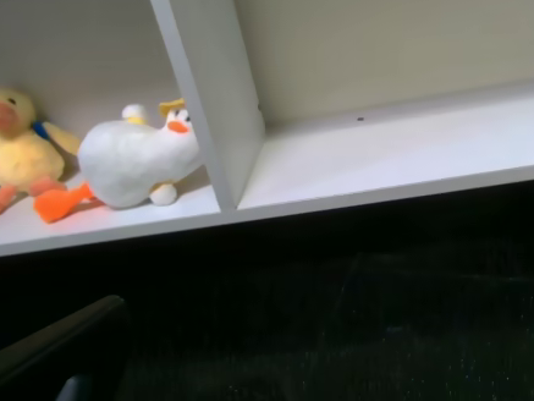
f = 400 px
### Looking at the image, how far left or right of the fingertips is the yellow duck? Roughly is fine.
left 319 mm

